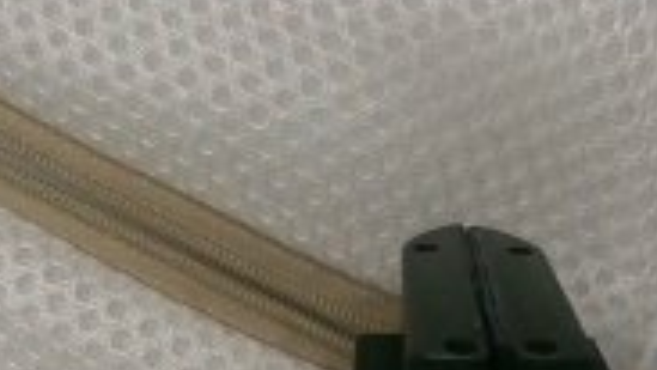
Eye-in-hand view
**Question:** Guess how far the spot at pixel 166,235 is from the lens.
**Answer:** 12.3 cm.

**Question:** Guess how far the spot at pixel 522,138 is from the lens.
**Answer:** 11.9 cm.

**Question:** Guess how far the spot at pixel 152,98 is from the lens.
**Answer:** 12.7 cm.

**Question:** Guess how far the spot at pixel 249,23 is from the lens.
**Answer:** 13.7 cm.

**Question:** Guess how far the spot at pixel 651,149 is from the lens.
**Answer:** 12.6 cm.

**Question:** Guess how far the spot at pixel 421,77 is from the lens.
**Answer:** 13.1 cm.

